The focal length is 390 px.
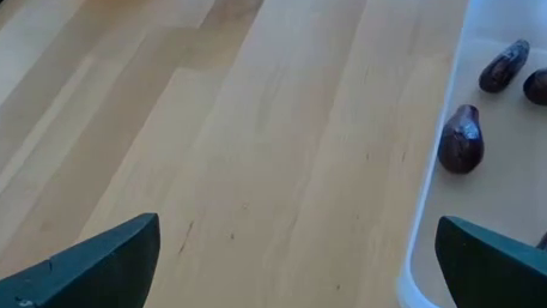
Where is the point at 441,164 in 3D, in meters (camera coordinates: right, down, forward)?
(0.113, 0.008, 0.265)

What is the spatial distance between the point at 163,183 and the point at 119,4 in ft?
0.727

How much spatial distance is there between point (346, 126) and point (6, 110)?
288mm

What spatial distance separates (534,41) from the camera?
0.311 meters

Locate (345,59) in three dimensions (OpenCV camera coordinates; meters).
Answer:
(0.059, -0.077, 0.324)

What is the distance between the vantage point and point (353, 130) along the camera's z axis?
287mm

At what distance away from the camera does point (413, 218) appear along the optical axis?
0.248 metres

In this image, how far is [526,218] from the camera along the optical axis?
242mm

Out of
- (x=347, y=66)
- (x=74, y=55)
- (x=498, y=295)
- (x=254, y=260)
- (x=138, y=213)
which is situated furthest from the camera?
(x=74, y=55)

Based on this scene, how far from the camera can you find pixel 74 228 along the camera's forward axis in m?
0.261

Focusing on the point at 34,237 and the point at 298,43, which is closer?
the point at 34,237

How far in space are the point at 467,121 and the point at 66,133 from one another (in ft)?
0.979

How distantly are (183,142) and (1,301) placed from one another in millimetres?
238

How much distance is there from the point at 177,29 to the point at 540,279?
1.146 ft

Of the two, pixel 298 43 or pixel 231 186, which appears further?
pixel 298 43

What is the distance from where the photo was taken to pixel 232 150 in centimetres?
28.5

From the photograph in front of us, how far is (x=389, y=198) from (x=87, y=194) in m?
0.212

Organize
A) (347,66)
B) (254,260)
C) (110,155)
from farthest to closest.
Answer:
(347,66) → (110,155) → (254,260)

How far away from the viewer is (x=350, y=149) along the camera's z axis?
278 mm

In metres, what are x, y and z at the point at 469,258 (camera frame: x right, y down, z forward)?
(0.046, 0.025, 0.092)

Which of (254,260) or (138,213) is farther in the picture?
(138,213)

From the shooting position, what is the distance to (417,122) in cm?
28.5

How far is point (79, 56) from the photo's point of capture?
1.159 ft
